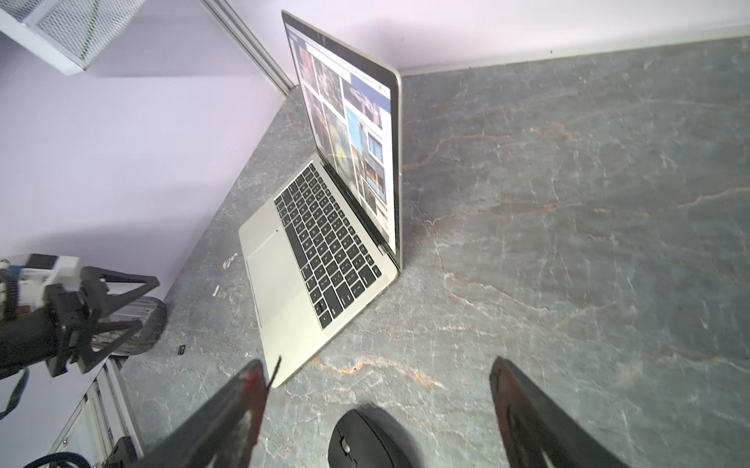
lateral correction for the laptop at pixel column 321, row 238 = left
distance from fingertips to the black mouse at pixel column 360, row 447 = 8.0 in
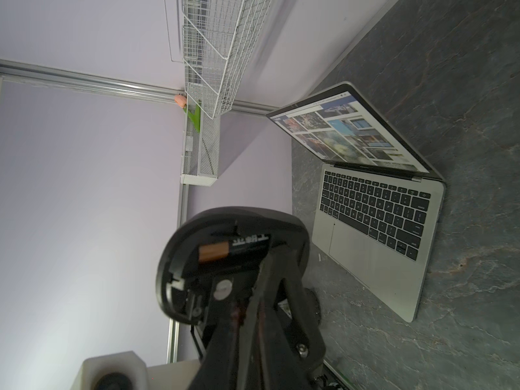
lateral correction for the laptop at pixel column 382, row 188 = right
